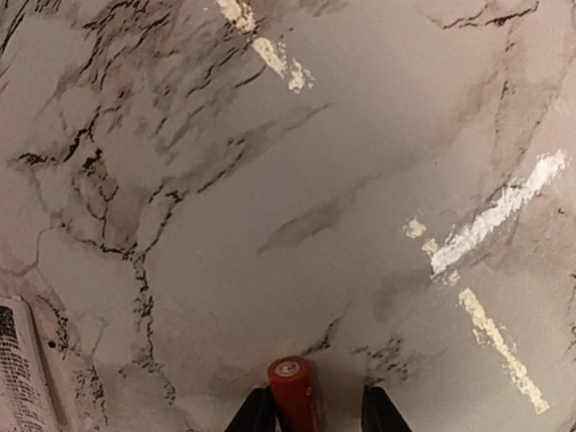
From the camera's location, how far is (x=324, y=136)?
80mm

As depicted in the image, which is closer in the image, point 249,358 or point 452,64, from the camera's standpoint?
point 452,64

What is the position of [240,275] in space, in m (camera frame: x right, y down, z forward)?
(-0.011, 0.014, 0.089)

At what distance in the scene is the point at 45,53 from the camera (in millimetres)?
81

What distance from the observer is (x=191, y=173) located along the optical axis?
8.5 cm

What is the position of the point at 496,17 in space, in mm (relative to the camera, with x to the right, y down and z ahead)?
(46, -44, 69)

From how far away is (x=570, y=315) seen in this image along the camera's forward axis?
0.083m

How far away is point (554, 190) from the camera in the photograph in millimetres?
77

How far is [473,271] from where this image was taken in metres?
0.083

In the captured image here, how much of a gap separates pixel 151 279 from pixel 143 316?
1.2 centimetres

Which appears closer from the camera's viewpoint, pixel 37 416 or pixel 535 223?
pixel 535 223

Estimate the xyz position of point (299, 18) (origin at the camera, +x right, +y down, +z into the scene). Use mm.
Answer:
(2, -42, 75)

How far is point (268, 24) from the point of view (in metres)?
0.075

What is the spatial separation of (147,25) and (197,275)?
6.0 centimetres

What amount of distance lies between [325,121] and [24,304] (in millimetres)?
103

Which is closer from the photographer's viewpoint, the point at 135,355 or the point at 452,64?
the point at 452,64

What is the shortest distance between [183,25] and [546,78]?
0.084 meters

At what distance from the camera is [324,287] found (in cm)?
8.8

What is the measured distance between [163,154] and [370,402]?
0.247 feet

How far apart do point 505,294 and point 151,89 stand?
0.322 ft

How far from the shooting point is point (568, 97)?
71 millimetres
